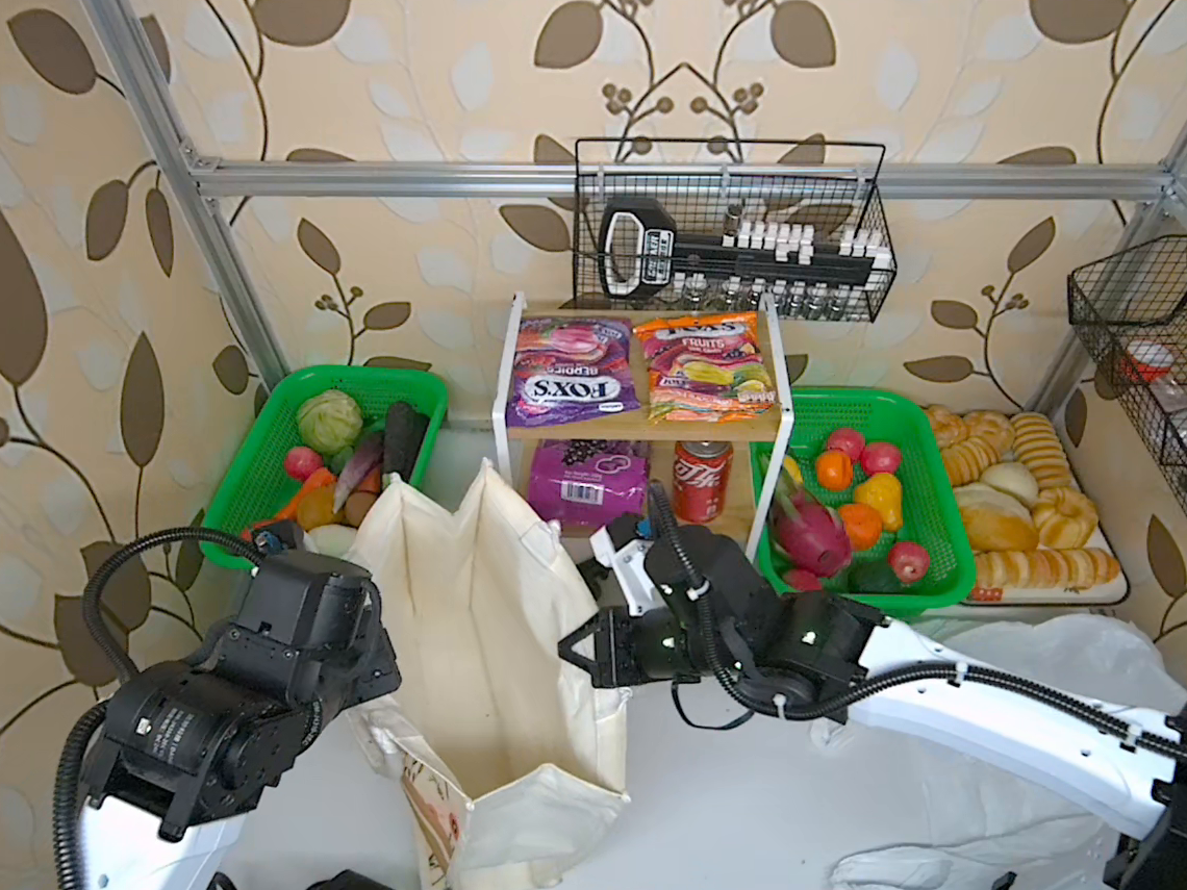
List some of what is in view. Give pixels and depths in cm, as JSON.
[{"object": "orange fruit candy bag", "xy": [693, 374], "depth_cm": 77.0}, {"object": "purple Fox's candy bag", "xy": [557, 376], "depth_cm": 78.1}, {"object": "green cabbage", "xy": [330, 422], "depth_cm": 112.2}]
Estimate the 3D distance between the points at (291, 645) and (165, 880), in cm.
12.6
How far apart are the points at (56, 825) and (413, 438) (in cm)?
78.9
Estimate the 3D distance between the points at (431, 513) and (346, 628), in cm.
24.2
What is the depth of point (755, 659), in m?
0.555
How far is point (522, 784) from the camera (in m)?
0.573
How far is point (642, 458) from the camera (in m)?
0.883
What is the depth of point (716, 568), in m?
0.536
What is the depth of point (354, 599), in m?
0.473
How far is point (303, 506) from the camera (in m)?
1.070
